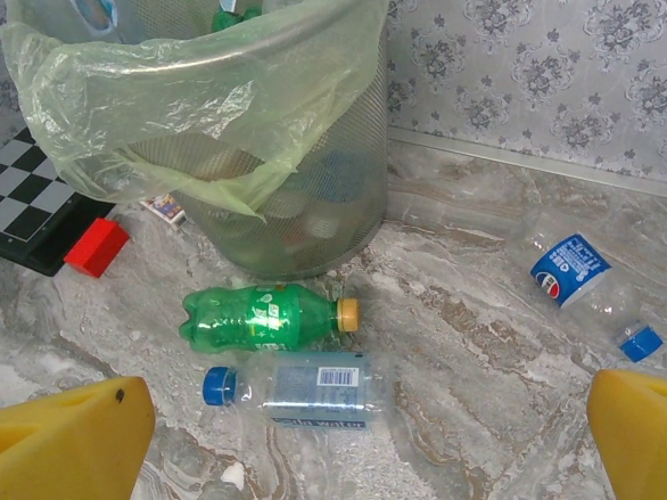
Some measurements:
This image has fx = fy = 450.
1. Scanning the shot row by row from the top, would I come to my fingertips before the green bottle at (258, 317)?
no
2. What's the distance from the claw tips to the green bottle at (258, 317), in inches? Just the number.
12.2
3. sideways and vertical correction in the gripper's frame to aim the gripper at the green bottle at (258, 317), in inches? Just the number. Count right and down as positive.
[-3.7, 6.4]
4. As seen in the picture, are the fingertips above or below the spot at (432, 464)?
above
